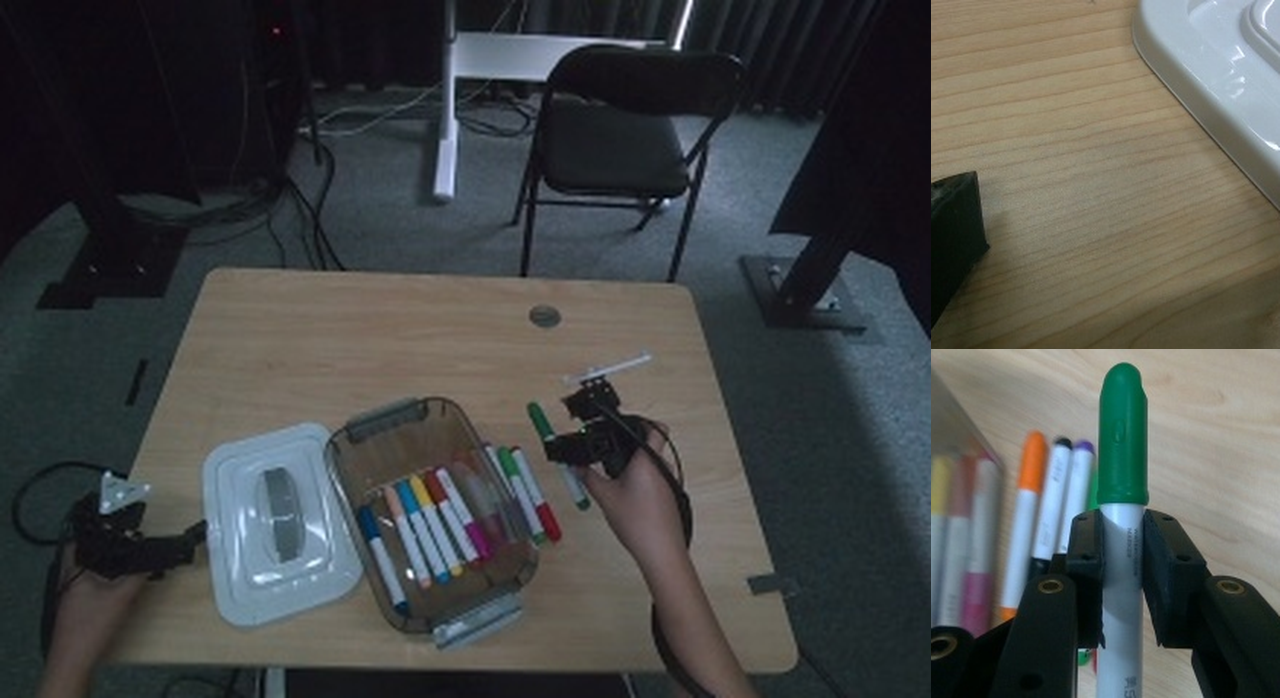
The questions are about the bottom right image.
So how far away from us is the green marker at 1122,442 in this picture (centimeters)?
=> Roughly 10 centimeters.
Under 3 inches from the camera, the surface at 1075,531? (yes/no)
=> No.
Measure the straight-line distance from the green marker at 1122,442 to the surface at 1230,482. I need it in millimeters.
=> Roughly 146 millimeters.
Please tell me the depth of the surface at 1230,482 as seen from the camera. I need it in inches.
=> Roughly 9 inches.
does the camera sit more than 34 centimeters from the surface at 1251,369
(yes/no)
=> No.
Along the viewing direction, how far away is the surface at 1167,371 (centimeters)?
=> Roughly 24 centimeters.
